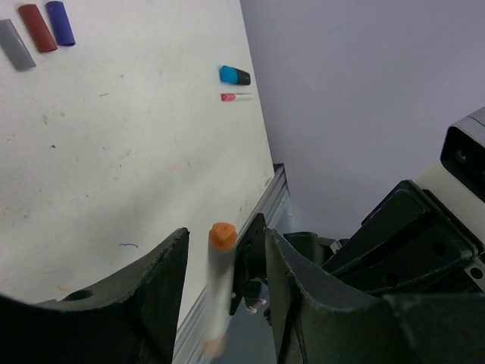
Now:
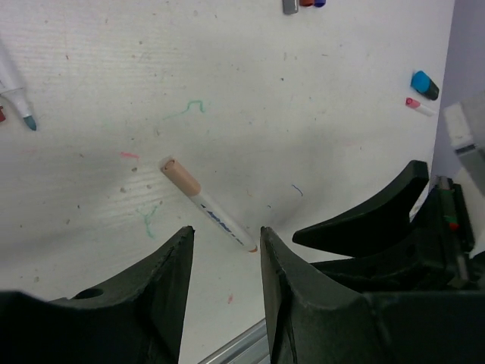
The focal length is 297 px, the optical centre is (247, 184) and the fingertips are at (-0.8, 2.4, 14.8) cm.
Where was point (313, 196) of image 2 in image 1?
[151, 239]
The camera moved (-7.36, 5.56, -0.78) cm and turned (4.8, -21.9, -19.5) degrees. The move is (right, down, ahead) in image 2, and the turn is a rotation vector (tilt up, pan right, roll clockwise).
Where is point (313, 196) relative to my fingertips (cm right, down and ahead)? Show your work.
Match in image 1: (151, 239)
Lens distortion: small
With the camera's turn undone = (151, 239) rotated by (-4.8, 21.9, 19.5) degrees = (249, 246)
Disparity in x = 249 - 313 = -64 px
Pixels from centre = 249 - 247 = 2 px
Depth = (focal length * move right - pixels from centre * move ahead) / disparity = (297 * (-7.36) - 2 * (-0.78)) / (-64) = (-2185.92 - (-1.56)) / (-64) = -2184.36 / (-64) = 34.1 cm
Right of the camera = (x - centre x) * depth / focal length = (313 - 247) * 34.1 / 297 = 7.6 cm
Down from the camera = (y - centre y) * depth / focal length = (196 - 184) * 34.1 / 297 = 1.4 cm
Offset = (right, down, depth) - fingertips = (7.6, 1.4, 34.1) - (-0.8, 2.4, 14.8) = (8.4, -1.0, 19.3) cm
Between the fingers? no
